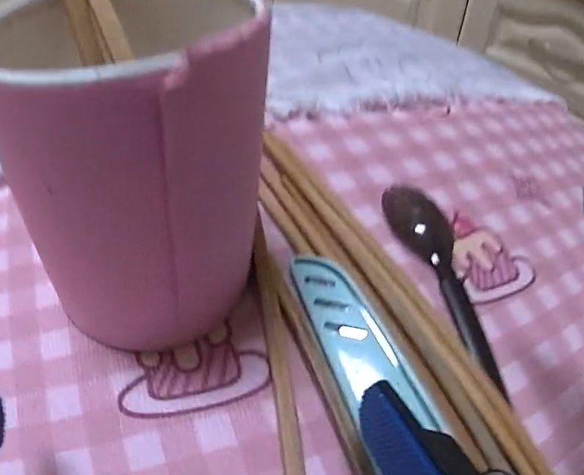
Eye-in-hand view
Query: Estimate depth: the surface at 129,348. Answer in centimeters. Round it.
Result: It's about 15 centimeters away.
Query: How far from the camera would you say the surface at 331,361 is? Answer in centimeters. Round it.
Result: Roughly 16 centimeters.
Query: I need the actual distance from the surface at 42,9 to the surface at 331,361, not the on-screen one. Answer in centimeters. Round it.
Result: The distance is about 15 centimeters.
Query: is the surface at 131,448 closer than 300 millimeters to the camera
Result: Yes
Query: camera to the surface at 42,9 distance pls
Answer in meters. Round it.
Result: The surface at 42,9 sits about 0.11 meters away.
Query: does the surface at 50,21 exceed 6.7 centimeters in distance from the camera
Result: Yes
